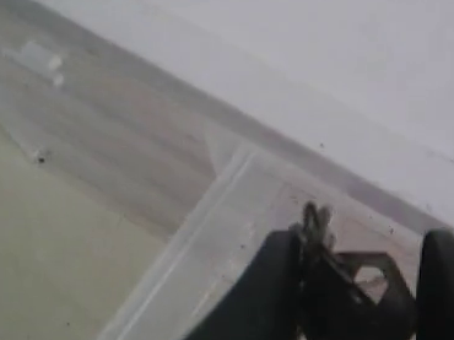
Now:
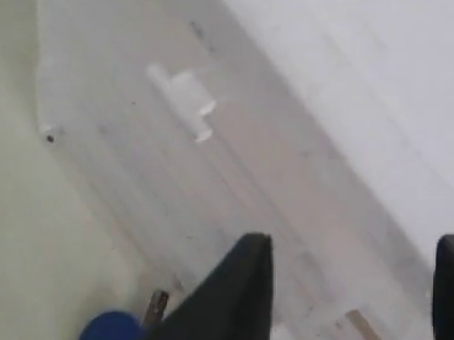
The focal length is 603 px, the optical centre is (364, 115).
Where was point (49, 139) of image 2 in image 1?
[41, 160]
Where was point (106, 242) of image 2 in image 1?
[113, 218]
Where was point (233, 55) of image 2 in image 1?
[20, 10]
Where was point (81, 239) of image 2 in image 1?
[93, 223]
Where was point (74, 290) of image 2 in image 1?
[101, 261]
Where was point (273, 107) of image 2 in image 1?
[61, 33]
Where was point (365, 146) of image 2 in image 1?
[115, 27]
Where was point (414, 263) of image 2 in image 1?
[183, 92]
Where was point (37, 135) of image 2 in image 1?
[27, 160]
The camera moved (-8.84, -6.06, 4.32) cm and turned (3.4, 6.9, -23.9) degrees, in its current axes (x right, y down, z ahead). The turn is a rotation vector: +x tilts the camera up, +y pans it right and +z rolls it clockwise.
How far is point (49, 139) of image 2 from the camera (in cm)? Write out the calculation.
Same point in image 1: (41, 160)
Lens distortion: small
Without the rotation = (41, 160) rotated by (-3.4, -6.9, 23.9) degrees = (-54, 39)
Parallax in x = -54 - 49 = -103 px
Pixels from centre = -54 - 364 = -418 px
Depth = (focal length * move right - pixels from centre * move ahead) / parallax = (603 * (-8.84) - (-418) * 4.32) / (-103) = (-5330.52 - (-1805.76)) / (-103) = -3524.76 / (-103) = 34.2 cm
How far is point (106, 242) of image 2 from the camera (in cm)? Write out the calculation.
Same point in image 1: (113, 218)
Lens distortion: small
Without the rotation = (113, 218) rotated by (-3.4, -6.9, 23.9) degrees = (-7, 127)
Parallax in y = 127 - 242 = -115 px
Pixels from centre = 127 - 115 = 12 px
Depth = (focal length * move down - pixels from centre * move ahead) / parallax = (603 * (-6.06) - 12 * 4.32) / (-115) = (-3654.18 - 51.84) / (-115) = -3706.02 / (-115) = 32.2 cm
